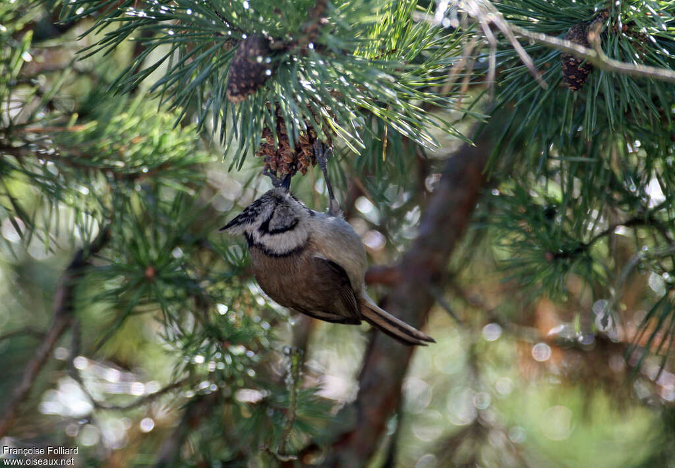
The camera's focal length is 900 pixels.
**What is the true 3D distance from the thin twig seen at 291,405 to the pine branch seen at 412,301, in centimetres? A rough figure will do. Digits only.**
20

